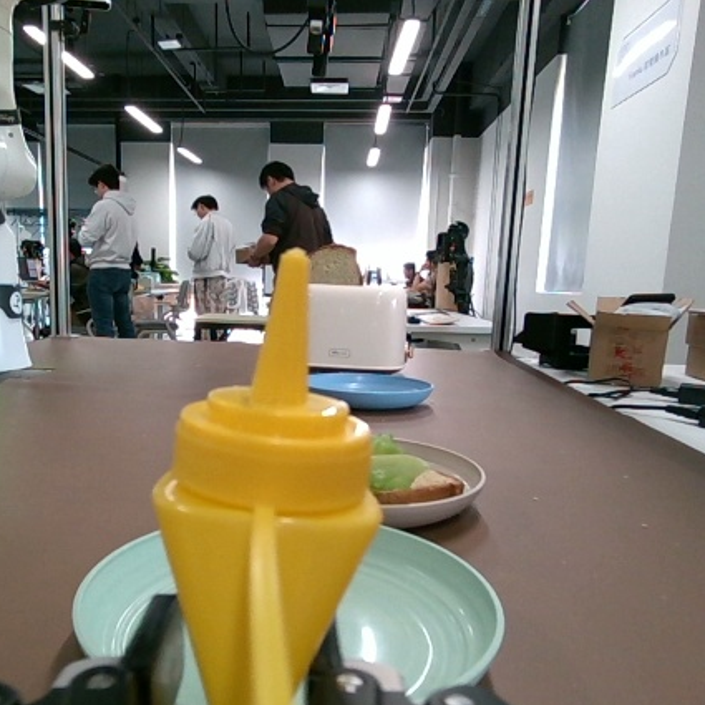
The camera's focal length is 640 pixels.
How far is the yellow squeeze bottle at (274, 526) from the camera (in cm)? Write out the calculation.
Physical span ≈ 3.9 cm
Endpoints: (162, 539), (380, 514)
Apparent span = sqrt((380 - 162)^2 + (539 - 514)^2) = 219 px
Depth = focal length * physical span / apparent span = 640 * 3.9 / 219 = 11.4 cm
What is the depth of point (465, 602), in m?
0.320
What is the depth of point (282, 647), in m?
0.096
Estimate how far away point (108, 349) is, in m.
1.481
